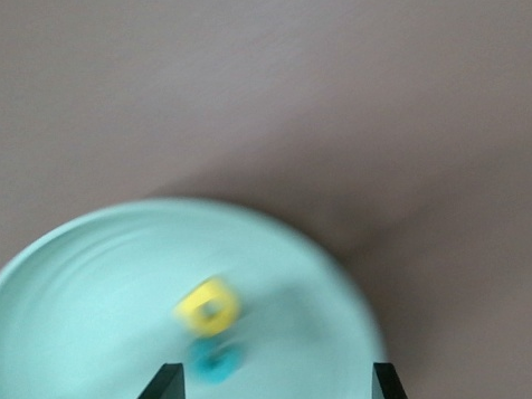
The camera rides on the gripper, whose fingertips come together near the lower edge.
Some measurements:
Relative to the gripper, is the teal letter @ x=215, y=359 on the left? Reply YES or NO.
YES.

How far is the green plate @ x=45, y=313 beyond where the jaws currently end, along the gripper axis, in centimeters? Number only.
4.4

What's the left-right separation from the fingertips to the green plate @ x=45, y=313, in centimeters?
left by 11.5

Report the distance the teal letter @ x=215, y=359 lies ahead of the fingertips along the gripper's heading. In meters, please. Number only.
0.056

